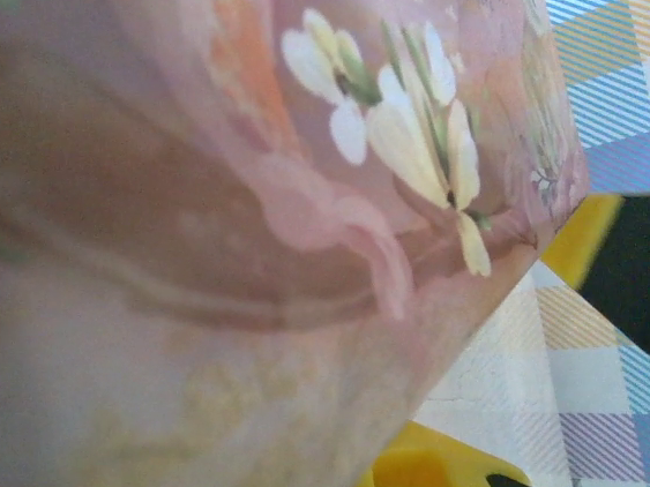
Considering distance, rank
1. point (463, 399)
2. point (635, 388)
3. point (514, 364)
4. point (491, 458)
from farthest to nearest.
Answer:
point (635, 388)
point (514, 364)
point (463, 399)
point (491, 458)

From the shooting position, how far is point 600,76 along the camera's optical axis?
610 millimetres

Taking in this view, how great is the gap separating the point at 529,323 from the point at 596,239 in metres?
0.404

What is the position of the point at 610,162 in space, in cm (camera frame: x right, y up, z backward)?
(37.4, 10.7, -60.5)

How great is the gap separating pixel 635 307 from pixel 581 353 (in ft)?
1.789

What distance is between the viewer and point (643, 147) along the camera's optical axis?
58.6 centimetres

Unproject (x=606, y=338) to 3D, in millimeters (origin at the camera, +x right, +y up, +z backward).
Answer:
(373, -126, -605)

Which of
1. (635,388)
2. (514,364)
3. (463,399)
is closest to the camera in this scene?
(463,399)

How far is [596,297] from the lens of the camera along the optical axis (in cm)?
15.6

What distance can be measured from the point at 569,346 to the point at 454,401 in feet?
1.406

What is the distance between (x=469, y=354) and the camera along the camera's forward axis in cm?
32.8

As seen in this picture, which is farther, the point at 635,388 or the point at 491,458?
the point at 635,388

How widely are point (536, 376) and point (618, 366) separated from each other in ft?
0.583

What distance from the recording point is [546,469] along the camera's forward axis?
1.533ft

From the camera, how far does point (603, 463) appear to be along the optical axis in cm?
60.7

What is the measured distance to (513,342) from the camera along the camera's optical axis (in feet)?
1.454

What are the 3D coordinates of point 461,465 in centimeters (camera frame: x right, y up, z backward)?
(2.0, -3.2, -6.5)

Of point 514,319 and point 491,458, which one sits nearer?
point 491,458

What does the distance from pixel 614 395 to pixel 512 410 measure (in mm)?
302

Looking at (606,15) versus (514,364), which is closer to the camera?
(514,364)

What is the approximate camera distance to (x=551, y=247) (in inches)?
6.37

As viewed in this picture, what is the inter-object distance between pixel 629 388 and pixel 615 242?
1.849 feet

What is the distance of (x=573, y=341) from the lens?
62.7 centimetres
